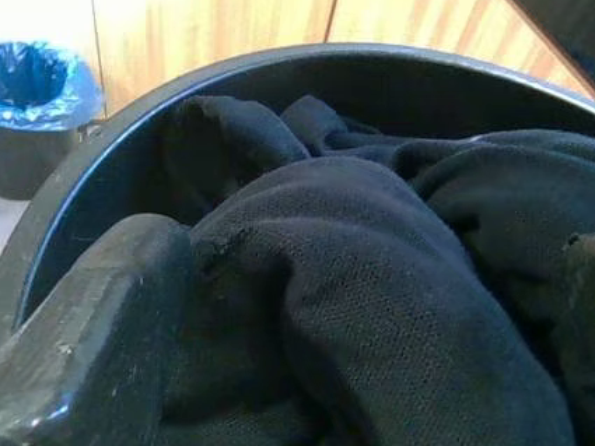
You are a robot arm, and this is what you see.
### Which one's further back, the point at (137,169) or the point at (452,334)? Answer in a sentence.
When the point at (137,169) and the point at (452,334) are compared by camera distance, the farther is the point at (137,169).

### In this image, which is closer: the point at (592,294) or the point at (440,105)? Answer in a sentence.
Weighing the point at (592,294) against the point at (440,105) for camera distance, the nearer is the point at (592,294).

### Between the point at (336,76) and the point at (262,9), what's closest to the camera? Answer in a sentence.
Measured from the camera, the closer of the point at (336,76) and the point at (262,9) is the point at (336,76).

